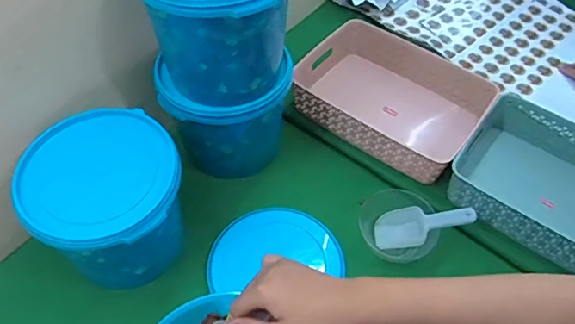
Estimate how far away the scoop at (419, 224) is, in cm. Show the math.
Edge pixels: (373, 231), (477, 218)
Real size ≈ 15.9 cm
Apparent size = √((477 - 373)² + (231 - 218)²) = 105 px
Focal length ≈ 510 px
Distance from the camera = focal length · real size / apparent size = 510 · 15.9 / 105 = 77.2 cm
